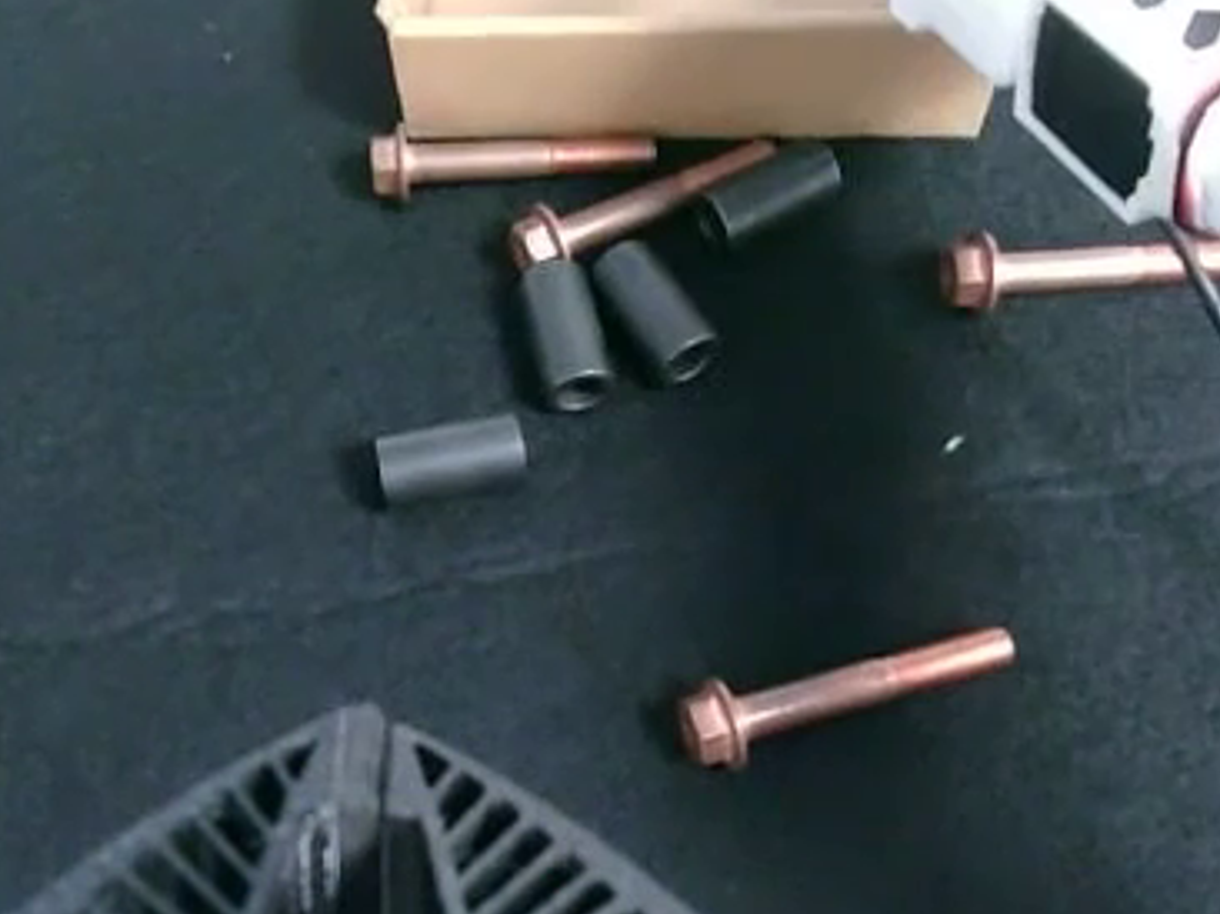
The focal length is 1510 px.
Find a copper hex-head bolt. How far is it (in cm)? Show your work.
Location: (401, 158)
Edges: (371, 161), (651, 161)
Size in the image = 651 - 371 = 280 px
Actual size ≈ 7.0 cm
Depth = focal length × actual size / size in the image = 1510 × 7.0 / 280 = 37.8 cm
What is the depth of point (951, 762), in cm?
32.1
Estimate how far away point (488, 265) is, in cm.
37.5
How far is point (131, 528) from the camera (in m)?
0.350
